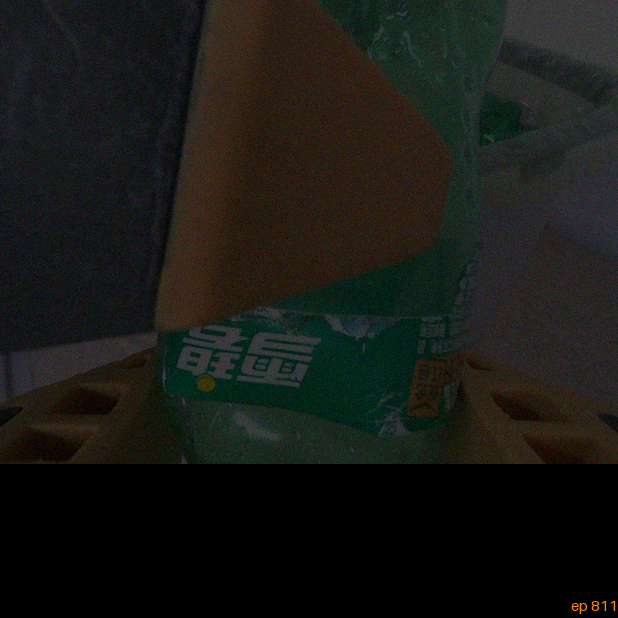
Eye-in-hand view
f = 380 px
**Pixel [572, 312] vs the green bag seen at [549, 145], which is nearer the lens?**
green bag seen at [549, 145]

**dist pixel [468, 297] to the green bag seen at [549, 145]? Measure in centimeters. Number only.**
18.7

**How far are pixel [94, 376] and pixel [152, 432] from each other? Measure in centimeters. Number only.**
1.8

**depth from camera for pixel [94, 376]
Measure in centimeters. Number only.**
6.9

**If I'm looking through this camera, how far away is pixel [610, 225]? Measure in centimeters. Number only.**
52.9

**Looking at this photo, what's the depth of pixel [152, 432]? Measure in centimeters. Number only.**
6.0

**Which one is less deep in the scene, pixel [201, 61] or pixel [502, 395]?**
pixel [201, 61]

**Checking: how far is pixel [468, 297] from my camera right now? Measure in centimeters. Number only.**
6.3

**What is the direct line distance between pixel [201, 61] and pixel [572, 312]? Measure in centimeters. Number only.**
57.2

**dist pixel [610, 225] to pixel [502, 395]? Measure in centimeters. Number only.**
60.8

